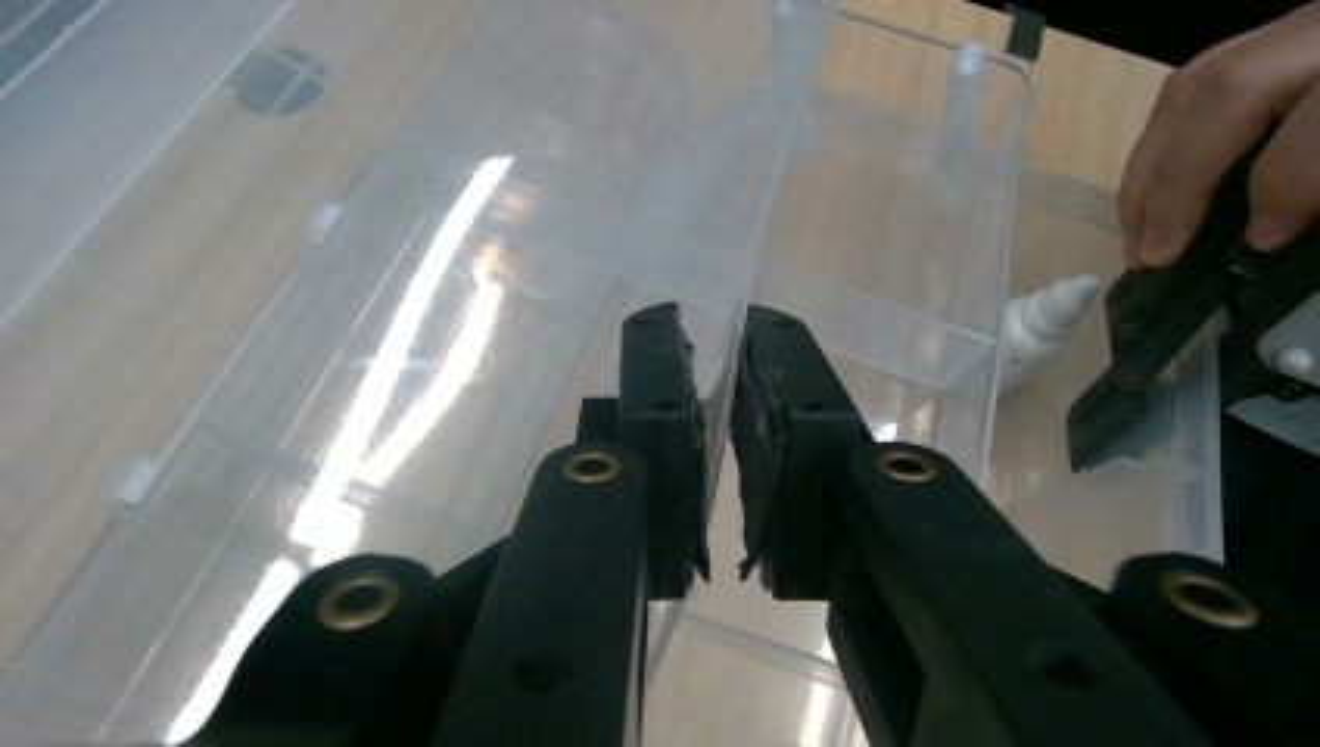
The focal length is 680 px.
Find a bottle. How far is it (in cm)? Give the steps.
Location: (1041, 315)
Opposite edges: (1013, 300), (1059, 346)
Apparent size = sqrt((1059 - 1013)**2 + (346 - 300)**2) = 65 px
True size ~ 2.6 cm
Depth = focal length * true size / apparent size = 680 * 2.6 / 65 = 27.2 cm
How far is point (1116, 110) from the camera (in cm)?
42.1
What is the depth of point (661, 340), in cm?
10.7
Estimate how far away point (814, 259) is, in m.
0.353
